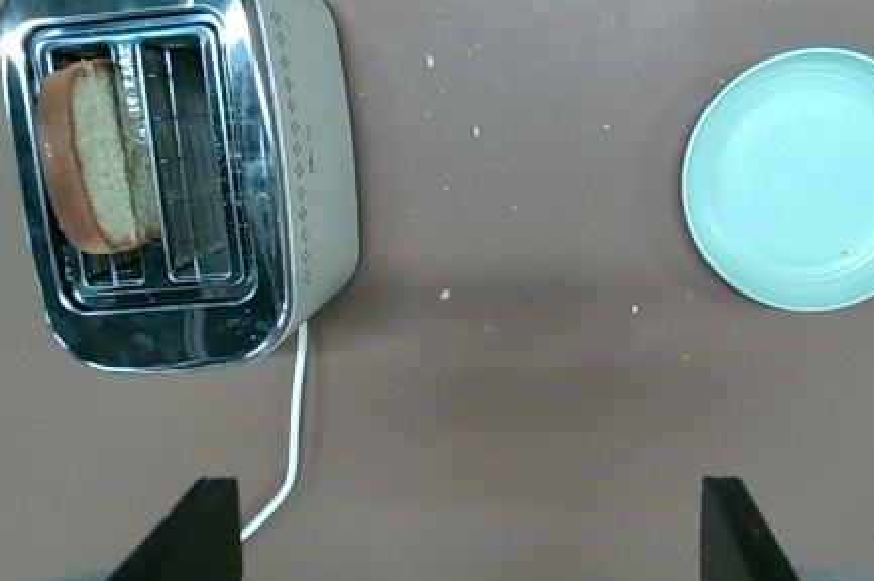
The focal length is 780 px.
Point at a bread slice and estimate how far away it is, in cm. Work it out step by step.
Location: (97, 174)
Edges: (75, 64), (113, 252)
Size in the image = √((113 - 75)² + (252 - 64)²) = 192 px
Real size ≈ 10.1 cm
Distance from the camera = focal length · real size / size in the image = 780 · 10.1 / 192 = 41.0 cm
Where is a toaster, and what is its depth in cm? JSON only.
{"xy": [223, 49], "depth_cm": 42.9}
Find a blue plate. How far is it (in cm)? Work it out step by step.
Location: (814, 168)
Edges: (815, 49), (815, 309)
Size in the image = 309 - 49 = 260 px
Real size ≈ 19.8 cm
Distance from the camera = focal length · real size / size in the image = 780 · 19.8 / 260 = 59.4 cm
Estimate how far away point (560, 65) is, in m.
0.602
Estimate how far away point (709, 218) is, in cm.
60.1
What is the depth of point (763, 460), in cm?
63.7
